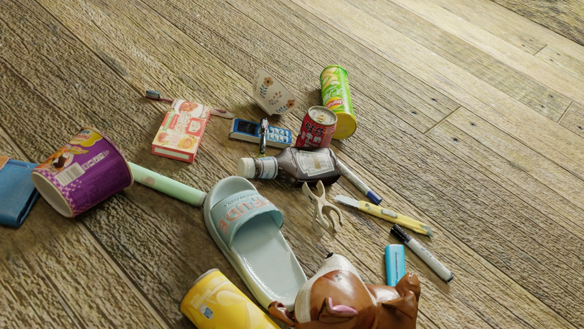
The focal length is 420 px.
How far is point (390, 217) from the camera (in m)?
0.768
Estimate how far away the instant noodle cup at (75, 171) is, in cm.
60.9
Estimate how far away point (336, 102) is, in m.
0.939
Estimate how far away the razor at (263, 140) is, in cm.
79.8
